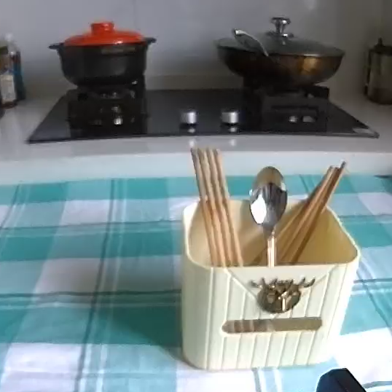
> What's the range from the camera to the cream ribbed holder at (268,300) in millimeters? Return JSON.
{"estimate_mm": 391}
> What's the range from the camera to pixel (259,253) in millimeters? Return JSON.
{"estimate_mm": 493}
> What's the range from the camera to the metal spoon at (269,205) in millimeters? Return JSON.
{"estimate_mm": 481}
